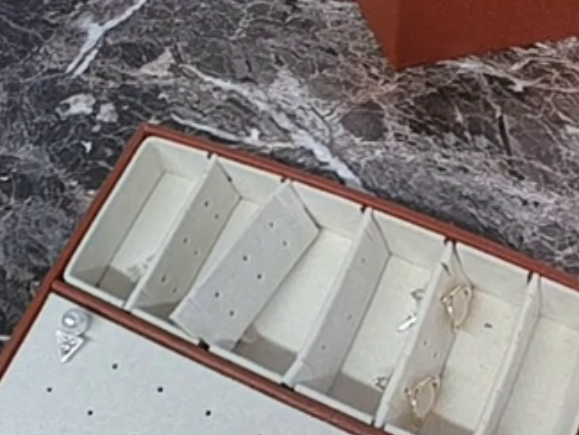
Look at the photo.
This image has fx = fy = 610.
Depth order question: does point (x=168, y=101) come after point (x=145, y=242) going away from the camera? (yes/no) Yes
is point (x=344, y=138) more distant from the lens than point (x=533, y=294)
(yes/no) Yes
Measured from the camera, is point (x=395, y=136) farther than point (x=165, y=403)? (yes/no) Yes
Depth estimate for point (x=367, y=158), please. Approx. 20.6 centimetres
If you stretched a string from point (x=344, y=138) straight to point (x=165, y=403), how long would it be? Approx. 10.9 centimetres
